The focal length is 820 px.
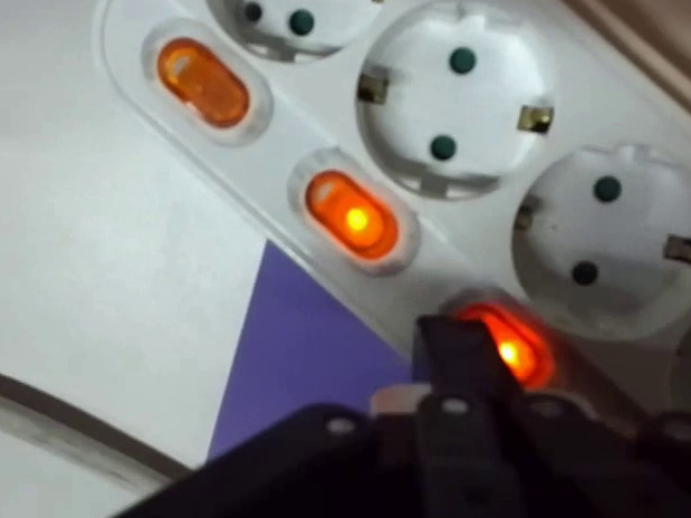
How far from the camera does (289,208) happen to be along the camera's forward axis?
0.175 m

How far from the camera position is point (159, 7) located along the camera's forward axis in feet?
0.561

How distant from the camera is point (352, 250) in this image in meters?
0.174

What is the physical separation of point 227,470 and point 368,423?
2.4cm

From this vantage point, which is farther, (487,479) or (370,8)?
(370,8)

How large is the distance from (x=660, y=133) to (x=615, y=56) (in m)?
0.017

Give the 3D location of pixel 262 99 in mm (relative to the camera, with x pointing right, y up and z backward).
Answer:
(-17, 33, -171)

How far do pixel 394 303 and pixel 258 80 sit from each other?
0.055 m

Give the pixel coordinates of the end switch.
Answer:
[203, 83]

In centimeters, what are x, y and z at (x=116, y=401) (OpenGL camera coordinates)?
(-6.4, -4.0, -22.5)

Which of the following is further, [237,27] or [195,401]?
[195,401]

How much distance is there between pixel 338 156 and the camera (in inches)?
6.73

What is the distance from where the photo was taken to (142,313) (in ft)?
0.724

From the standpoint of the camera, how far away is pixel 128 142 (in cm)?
21.4

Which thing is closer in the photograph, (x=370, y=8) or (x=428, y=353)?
(x=428, y=353)

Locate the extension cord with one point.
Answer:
(282, 143)

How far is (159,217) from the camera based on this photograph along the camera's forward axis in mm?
216

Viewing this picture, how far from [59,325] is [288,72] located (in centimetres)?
10.4

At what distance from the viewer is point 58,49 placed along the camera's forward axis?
0.698 ft
